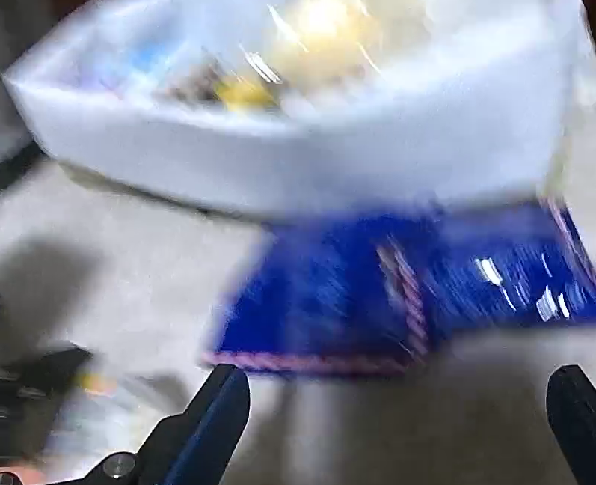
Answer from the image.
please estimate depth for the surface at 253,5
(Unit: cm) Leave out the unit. 28.2
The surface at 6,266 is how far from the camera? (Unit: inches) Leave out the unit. 10.8
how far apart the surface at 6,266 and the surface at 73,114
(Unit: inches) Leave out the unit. 5.3
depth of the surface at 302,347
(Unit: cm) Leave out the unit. 15.0
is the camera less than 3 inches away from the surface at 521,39 no
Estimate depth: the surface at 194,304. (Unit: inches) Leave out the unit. 8.0
